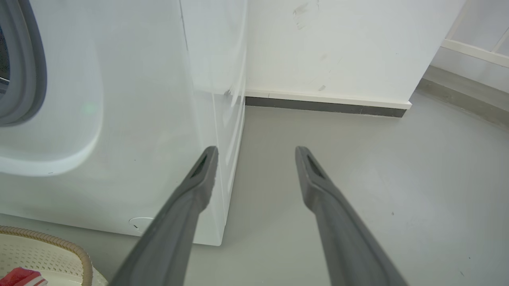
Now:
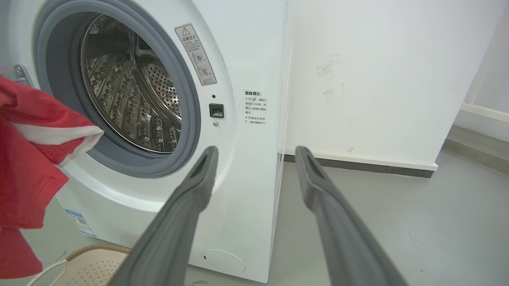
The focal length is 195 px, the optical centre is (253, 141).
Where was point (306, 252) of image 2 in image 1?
[268, 204]
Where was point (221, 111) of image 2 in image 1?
out of view
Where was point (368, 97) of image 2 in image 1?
[346, 18]
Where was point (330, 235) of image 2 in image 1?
on the gripper
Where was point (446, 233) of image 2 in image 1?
[415, 173]
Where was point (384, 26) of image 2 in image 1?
out of view
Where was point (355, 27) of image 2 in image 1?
out of view
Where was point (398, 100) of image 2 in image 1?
[380, 23]
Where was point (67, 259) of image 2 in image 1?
out of view
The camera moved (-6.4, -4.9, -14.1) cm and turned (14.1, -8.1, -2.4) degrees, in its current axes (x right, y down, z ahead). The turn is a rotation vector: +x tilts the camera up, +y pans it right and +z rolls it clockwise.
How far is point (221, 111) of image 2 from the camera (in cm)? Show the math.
Same point in image 1: out of view, so can't triangulate
Depth by eye ≈ 30.9 cm
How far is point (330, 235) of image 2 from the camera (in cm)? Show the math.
Same point in image 1: it moves with the camera, so can't triangulate
Depth by eye ≈ 6.8 cm
